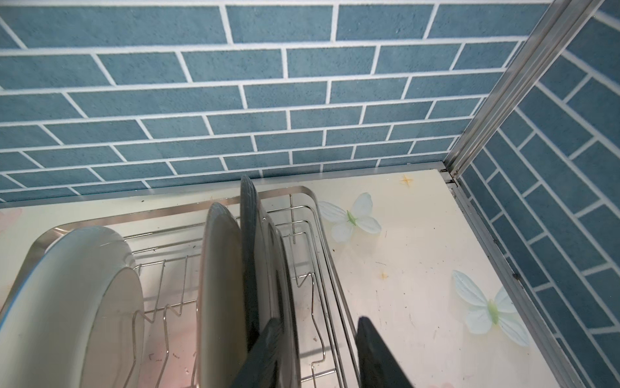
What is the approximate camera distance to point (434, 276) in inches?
13.19

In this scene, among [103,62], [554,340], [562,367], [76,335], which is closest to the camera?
[76,335]

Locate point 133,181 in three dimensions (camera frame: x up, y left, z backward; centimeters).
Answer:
(2.0, 33.3, -42.5)

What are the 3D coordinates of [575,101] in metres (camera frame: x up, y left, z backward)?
(0.117, -0.357, -0.292)

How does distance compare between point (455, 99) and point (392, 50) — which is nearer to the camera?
point (392, 50)

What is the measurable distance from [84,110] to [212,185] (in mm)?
192

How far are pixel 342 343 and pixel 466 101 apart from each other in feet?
1.383

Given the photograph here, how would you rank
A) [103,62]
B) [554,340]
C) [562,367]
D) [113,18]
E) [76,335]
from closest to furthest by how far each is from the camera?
[76,335] < [113,18] < [103,62] < [562,367] < [554,340]

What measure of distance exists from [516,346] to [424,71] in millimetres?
385

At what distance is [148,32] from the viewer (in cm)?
25.9

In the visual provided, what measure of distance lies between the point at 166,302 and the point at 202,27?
334mm

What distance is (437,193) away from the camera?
16.79 inches

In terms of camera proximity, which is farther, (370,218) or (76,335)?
(370,218)

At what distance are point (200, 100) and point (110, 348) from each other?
0.282 meters

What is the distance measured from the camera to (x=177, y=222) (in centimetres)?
38.3

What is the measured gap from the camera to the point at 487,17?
0.952ft

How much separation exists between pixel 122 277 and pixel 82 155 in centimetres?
29.3

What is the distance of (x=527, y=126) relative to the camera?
351 millimetres

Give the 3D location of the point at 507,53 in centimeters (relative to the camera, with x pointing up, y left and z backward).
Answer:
(19.7, -29.6, -33.0)

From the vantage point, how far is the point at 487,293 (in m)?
0.321

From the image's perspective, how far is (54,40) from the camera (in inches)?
10.05

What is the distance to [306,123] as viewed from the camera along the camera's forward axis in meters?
0.377
